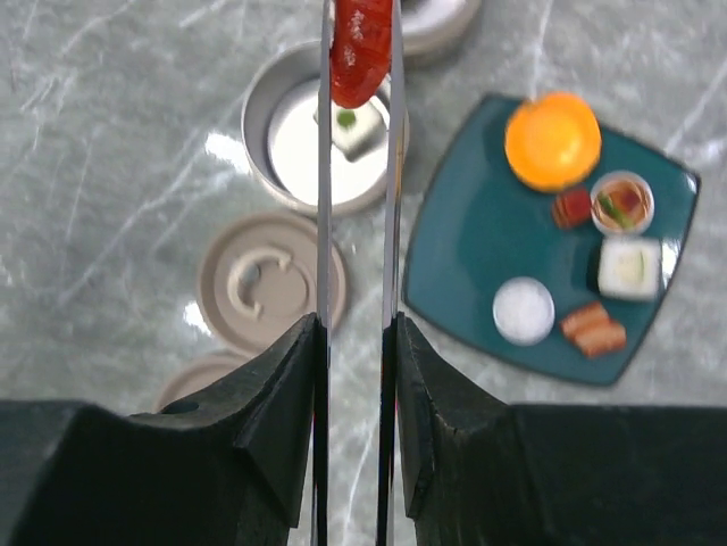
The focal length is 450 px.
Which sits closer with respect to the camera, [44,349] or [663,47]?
[663,47]

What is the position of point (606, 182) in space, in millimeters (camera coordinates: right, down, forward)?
(163, -61, 309)

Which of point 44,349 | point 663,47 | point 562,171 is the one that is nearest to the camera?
point 562,171

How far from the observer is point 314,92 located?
1.121 ft

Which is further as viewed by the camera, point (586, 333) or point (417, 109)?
point (417, 109)

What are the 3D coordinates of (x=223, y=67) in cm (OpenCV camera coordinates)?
(-12.0, -16.3, 35.6)

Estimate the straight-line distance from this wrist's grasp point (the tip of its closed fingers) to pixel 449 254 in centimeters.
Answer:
19.2

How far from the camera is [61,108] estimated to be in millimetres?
363

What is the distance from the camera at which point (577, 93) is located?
34.2 centimetres

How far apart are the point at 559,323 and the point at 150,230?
1.067 ft

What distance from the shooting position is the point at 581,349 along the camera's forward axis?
12.73 inches

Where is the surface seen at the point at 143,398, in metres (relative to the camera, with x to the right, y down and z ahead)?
(-0.185, 0.103, 0.359)

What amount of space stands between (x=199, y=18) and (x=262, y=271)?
0.212m

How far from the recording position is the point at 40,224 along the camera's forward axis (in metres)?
0.363

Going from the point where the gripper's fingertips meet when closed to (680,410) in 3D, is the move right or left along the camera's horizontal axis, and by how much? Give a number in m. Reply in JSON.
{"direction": "right", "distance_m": 0.029}

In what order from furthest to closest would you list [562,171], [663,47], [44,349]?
[44,349] → [663,47] → [562,171]

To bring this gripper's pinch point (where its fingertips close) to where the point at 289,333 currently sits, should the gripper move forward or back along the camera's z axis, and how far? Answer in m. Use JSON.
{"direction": "back", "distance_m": 0.029}

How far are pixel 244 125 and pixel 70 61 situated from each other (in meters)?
0.187

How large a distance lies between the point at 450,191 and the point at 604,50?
16.6cm

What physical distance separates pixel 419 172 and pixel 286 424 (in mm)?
286

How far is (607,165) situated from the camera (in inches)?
12.74

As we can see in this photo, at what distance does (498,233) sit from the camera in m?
0.331

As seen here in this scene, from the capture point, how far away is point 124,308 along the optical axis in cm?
35.9

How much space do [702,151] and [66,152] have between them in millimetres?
504

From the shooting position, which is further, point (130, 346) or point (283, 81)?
point (130, 346)

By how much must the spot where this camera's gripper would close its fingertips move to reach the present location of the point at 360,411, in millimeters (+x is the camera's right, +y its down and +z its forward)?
(-4, 92, 201)

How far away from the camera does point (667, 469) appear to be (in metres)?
0.031
